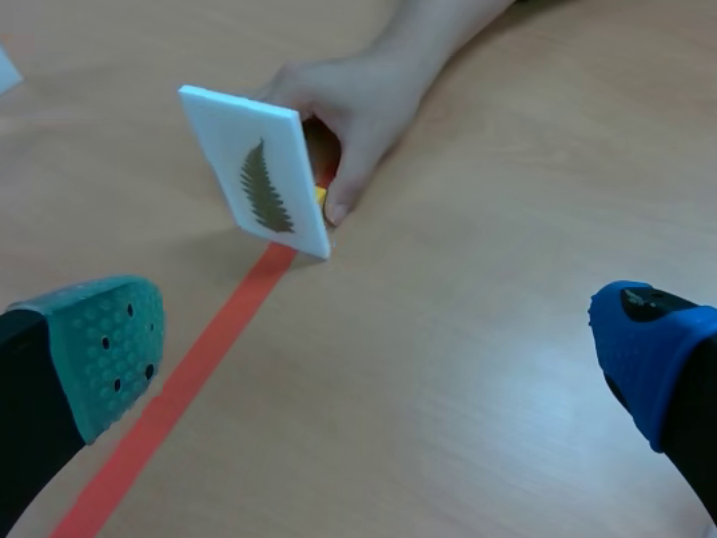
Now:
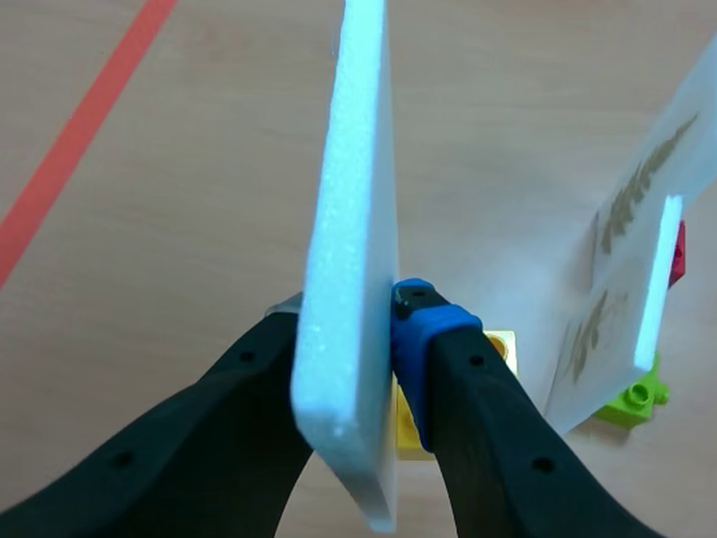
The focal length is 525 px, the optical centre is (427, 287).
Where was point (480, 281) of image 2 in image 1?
hidden
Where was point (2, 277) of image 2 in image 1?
[267, 290]
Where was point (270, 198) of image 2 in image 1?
[489, 272]
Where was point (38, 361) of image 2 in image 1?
[286, 369]
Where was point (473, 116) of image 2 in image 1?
[678, 236]
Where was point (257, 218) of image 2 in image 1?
[476, 288]
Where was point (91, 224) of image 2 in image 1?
[339, 262]
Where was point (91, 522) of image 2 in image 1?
on the gripper
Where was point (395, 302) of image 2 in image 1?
on the gripper
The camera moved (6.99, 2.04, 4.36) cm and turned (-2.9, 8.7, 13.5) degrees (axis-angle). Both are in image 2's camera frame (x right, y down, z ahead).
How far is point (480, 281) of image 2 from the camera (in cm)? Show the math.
In image 1: hidden, so can't triangulate
Depth ≈ 27.0 cm
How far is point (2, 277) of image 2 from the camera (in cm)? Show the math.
In image 1: (267, 290)
Lens distortion: too large to triangulate
Depth ≈ 26.0 cm
